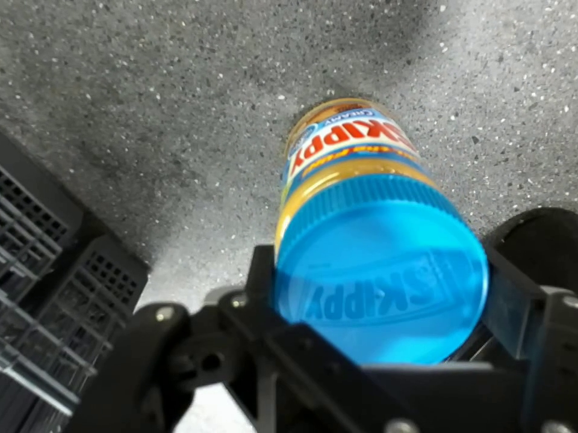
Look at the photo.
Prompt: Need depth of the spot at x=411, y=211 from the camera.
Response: 14 centimeters.

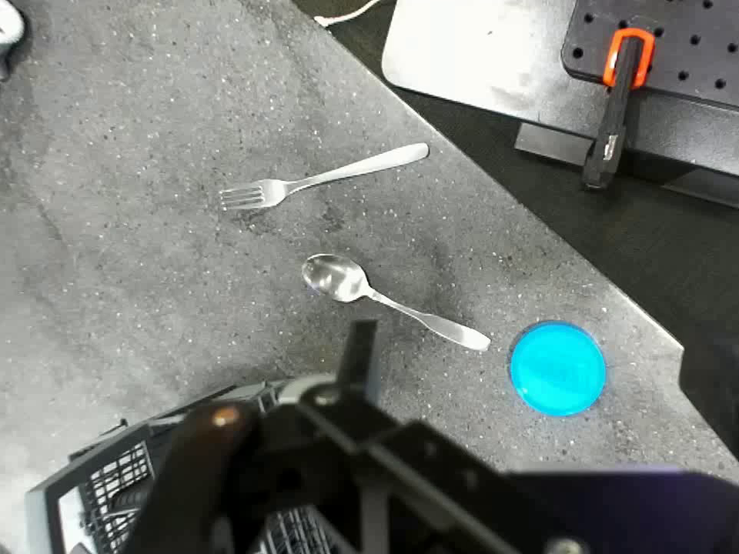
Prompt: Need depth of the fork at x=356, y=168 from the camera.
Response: 48 centimeters.

